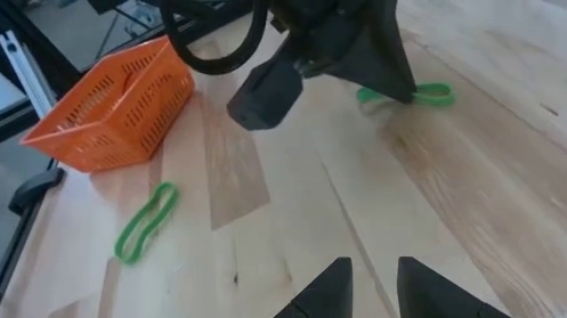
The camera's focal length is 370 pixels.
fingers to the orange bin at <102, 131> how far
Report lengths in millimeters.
305 millimeters
